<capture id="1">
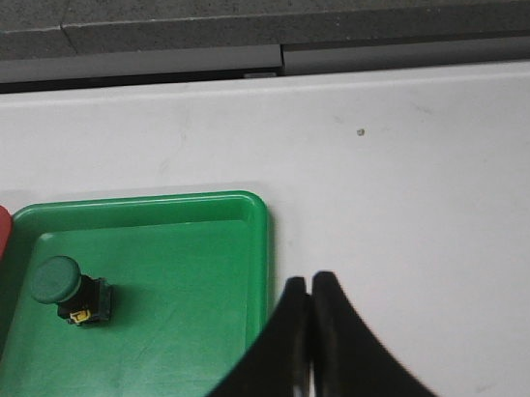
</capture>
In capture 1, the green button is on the left.
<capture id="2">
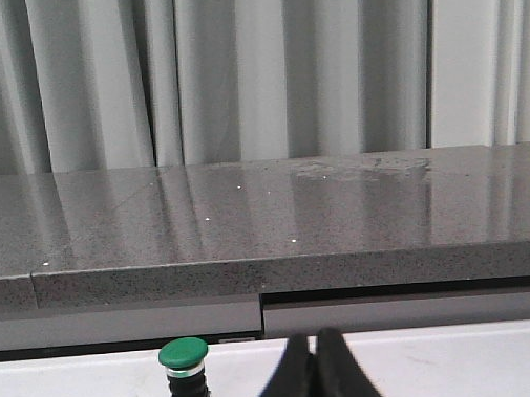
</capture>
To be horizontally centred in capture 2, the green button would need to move right.
